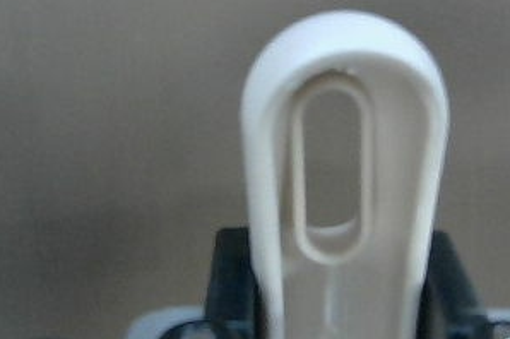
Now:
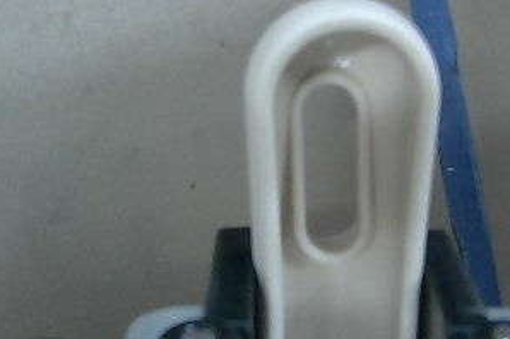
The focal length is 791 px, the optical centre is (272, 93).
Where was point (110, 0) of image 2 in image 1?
out of view
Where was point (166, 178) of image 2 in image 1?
out of view
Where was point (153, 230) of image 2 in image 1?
out of view
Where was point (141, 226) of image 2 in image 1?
out of view
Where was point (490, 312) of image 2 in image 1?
on the gripper
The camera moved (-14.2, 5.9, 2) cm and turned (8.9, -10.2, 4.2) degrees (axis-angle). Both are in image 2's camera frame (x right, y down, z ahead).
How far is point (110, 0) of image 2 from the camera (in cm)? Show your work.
Match in image 1: out of view, so can't triangulate
Depth ~ 22.1 cm
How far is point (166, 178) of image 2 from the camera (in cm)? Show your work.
Match in image 1: out of view, so can't triangulate
Depth ~ 22.2 cm
